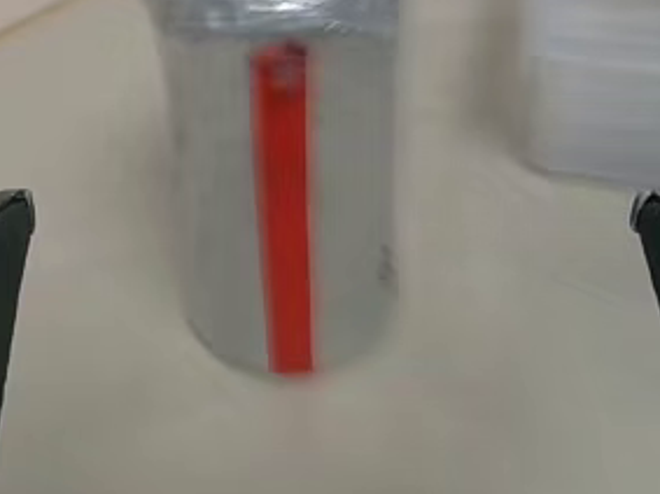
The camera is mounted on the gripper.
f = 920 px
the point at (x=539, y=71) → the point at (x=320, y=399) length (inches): 4.2
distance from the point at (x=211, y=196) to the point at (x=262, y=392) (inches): 2.0
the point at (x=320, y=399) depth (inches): 8.1
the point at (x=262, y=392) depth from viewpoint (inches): 8.1
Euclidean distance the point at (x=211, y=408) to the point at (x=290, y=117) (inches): 2.8
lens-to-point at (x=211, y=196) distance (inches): 7.1
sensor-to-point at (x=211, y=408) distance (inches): 8.0
